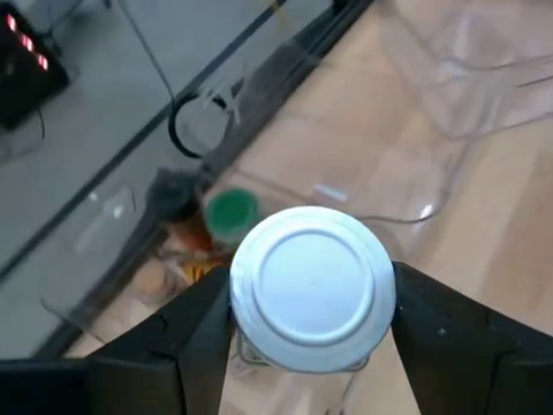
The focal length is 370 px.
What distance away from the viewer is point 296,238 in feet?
0.325

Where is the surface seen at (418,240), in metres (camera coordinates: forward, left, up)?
(0.373, -0.142, -0.033)

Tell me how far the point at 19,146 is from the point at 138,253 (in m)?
1.964

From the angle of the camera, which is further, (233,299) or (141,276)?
(141,276)

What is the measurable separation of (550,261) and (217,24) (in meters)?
2.257

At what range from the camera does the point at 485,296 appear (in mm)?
333

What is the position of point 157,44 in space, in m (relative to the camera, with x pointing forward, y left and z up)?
(2.211, 0.711, 0.971)

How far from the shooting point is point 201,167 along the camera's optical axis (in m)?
0.443

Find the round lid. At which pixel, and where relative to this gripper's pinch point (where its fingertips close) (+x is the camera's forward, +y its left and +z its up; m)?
(311, 287), offset (-0.016, 0.000, 0.000)

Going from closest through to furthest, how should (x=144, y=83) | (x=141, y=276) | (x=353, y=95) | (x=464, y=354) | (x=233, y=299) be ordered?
(x=464, y=354) < (x=233, y=299) < (x=141, y=276) < (x=353, y=95) < (x=144, y=83)

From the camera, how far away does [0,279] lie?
1501 mm

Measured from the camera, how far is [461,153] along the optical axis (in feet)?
1.378

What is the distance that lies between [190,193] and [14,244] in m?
1.637

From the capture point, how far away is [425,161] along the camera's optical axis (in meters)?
0.421

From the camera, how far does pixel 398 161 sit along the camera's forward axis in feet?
1.402

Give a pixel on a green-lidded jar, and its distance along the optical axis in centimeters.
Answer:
(232, 212), 28.9 centimeters

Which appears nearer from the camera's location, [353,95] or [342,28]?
[353,95]

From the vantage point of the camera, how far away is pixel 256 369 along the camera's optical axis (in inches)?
13.06

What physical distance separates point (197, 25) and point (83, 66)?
2.401 feet
